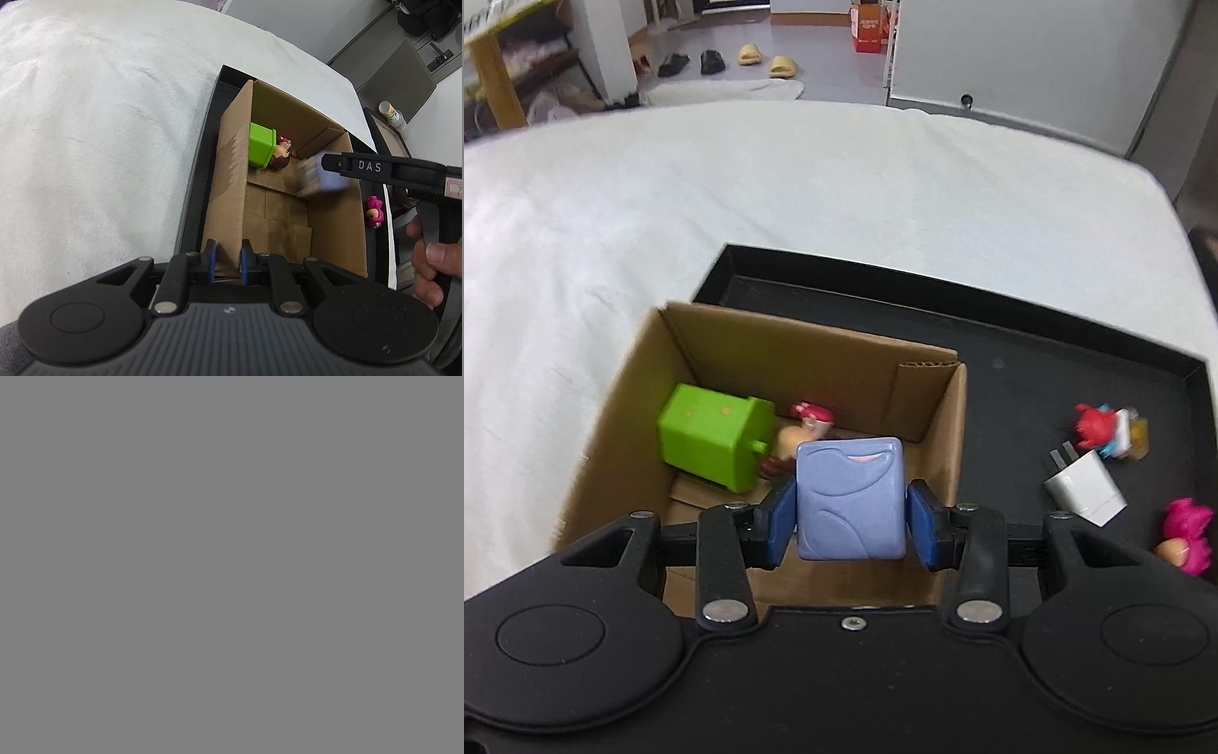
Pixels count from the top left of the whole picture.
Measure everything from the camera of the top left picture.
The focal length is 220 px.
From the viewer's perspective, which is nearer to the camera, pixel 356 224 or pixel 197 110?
pixel 356 224

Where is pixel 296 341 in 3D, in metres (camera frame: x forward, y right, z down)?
(0.044, 0.017, 0.038)

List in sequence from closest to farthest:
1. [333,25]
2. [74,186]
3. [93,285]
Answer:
[93,285]
[74,186]
[333,25]

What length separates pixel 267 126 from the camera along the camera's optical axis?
0.266 metres

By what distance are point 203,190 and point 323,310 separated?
0.202 meters

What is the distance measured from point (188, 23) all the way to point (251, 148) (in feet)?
1.260

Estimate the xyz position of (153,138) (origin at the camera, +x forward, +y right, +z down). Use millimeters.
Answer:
(246, -93, -68)

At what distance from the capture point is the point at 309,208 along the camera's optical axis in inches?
11.38

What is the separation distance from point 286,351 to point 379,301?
0.038 m

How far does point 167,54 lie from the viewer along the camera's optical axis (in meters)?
0.311

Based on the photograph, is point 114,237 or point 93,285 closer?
point 93,285

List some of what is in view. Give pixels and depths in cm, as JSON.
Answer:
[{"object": "cardboard box", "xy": [231, 185], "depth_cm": 16.8}]

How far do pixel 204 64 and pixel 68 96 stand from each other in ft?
0.783

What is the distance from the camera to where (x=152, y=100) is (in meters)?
0.263

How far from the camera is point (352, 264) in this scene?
19.3cm

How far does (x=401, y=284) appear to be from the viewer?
566mm

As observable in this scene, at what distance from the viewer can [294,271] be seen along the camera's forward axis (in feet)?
0.301

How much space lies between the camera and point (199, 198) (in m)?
0.237
